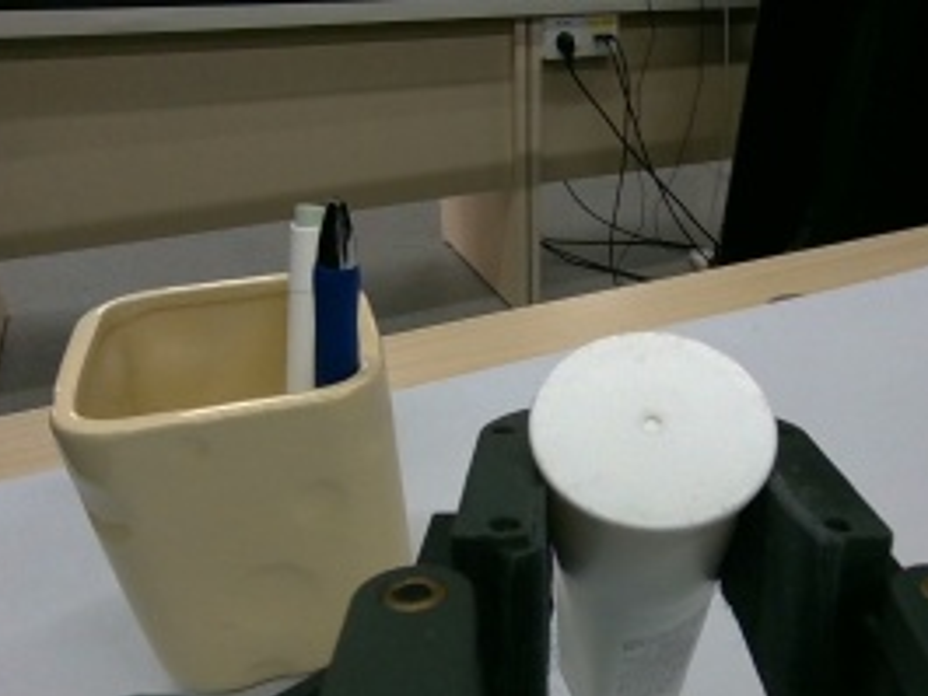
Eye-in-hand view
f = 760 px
range the cup near [236, 473] to the blue pen near [334, 274]: 0.06 meters
the cup near [236, 473] tip-to-tip length: 0.13 meters
depth reading for the blue pen: 0.19 meters
